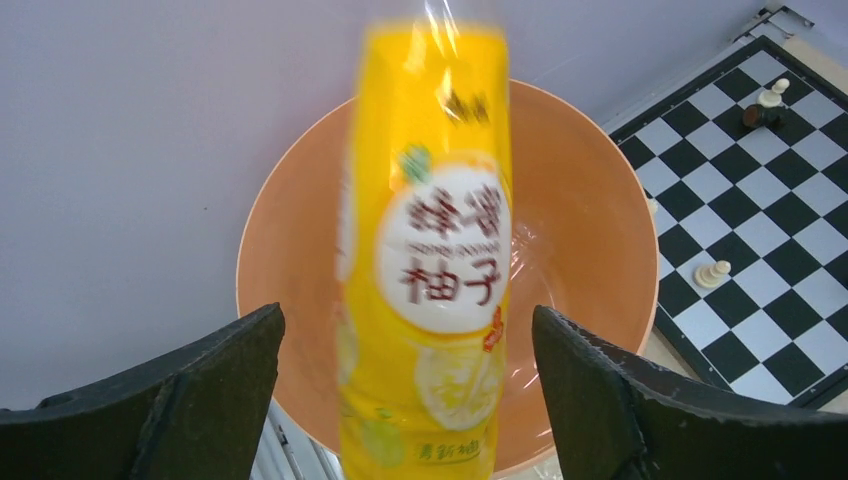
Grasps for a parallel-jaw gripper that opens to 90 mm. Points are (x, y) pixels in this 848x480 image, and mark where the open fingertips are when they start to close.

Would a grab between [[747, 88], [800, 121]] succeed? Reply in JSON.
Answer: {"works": true}

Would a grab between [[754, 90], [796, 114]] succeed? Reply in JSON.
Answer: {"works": true}

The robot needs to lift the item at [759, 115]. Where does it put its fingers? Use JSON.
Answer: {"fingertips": [[730, 134], [795, 86]]}

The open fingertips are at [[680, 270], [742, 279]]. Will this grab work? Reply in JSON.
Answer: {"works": true}

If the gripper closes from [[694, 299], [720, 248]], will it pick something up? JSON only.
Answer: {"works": true}

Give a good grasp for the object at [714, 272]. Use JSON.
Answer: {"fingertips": [[701, 260], [718, 290]]}

